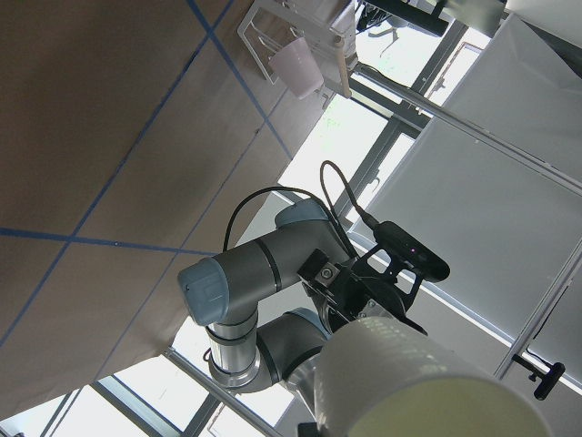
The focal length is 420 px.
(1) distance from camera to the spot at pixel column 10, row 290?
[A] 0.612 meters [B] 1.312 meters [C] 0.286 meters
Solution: [A]
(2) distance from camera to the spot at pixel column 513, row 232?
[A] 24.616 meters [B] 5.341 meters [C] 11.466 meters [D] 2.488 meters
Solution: [D]
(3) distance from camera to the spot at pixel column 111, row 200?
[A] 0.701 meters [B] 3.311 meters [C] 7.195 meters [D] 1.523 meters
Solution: [A]
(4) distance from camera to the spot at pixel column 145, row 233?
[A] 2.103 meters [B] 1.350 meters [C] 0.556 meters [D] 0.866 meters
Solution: [D]
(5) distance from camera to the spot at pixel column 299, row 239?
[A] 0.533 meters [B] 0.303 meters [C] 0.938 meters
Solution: [A]
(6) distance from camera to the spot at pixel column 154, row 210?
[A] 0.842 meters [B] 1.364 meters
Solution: [A]
